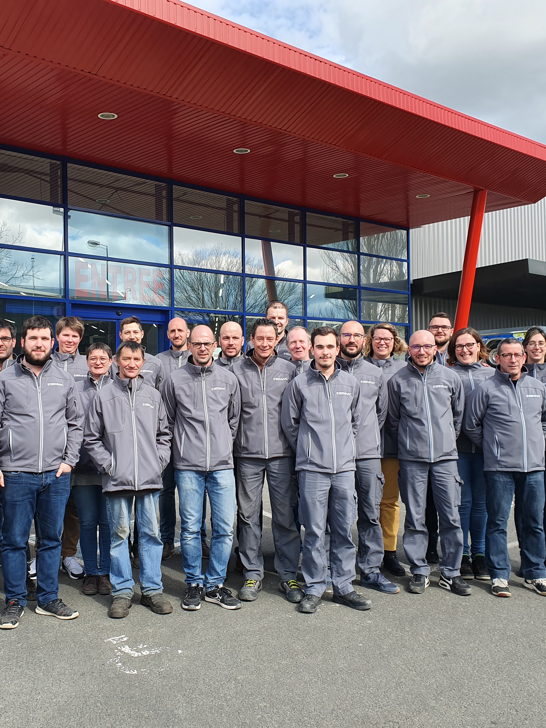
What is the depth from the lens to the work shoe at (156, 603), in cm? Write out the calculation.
Edge pixels: (140, 603), (171, 603)
Physical span across the line of sight ≈ 19.3 cm
Span in the image = 171 − 140 = 31 px
Focal length ≈ 730 px
Depth = focal length × physical span ÷ span in the image = 730 × 19.3 ÷ 31 = 454.5 cm
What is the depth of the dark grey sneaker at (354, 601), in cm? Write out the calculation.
Edge pixels: (333, 594), (371, 606)
Physical span across the line of sight ≈ 25.6 cm
Span in the image = √((371 − 333)² + (606 − 594)²) = 40 px
Depth = focal length × physical span ÷ span in the image = 730 × 25.6 ÷ 40 = 467.2 cm
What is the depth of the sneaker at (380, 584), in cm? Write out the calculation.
Edge pixels: (360, 576), (399, 588)
Physical span across the line of sight ≈ 27.0 cm
Span in the image = √((399 − 360)² + (588 − 576)²) = 41 px
Depth = focal length × physical span ÷ span in the image = 730 × 27.0 ÷ 41 = 480.7 cm
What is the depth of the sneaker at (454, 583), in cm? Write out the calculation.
Edge pixels: (438, 579), (471, 591)
Physical span across the line of sight ≈ 22.8 cm
Span in the image = √((471 − 438)² + (591 − 579)²) = 35 px
Depth = focal length × physical span ÷ span in the image = 730 × 22.8 ÷ 35 = 475.5 cm
